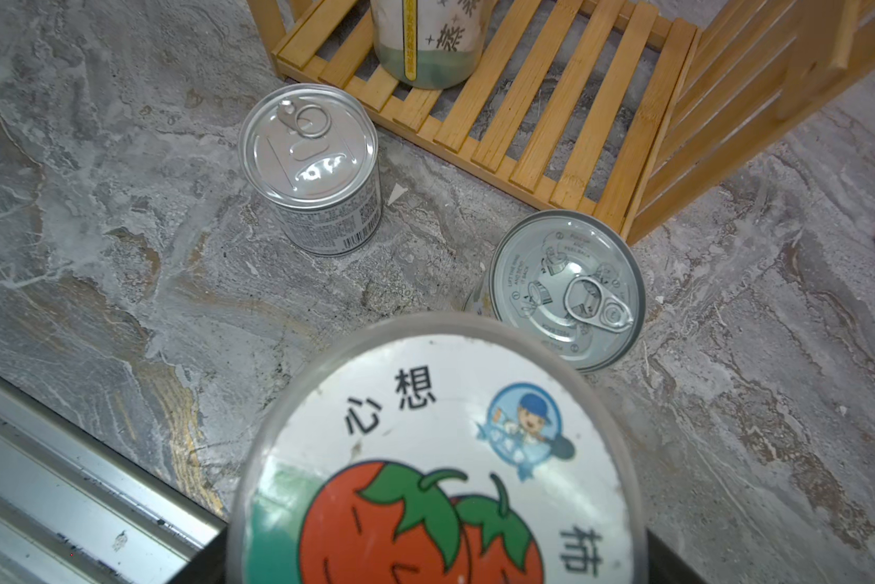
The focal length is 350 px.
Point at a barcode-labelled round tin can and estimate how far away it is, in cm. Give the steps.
Location: (308, 134)
Endpoints: (269, 200), (374, 128)
Size in the image = √((374 - 269)² + (200 - 128)²) = 127 px
Actual size ≈ 7.1 cm
Distance from the camera = focal length · actual size / size in the image = 350 · 7.1 / 127 = 19.6 cm
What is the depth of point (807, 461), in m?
0.240
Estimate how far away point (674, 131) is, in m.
0.255
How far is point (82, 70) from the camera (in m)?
0.269
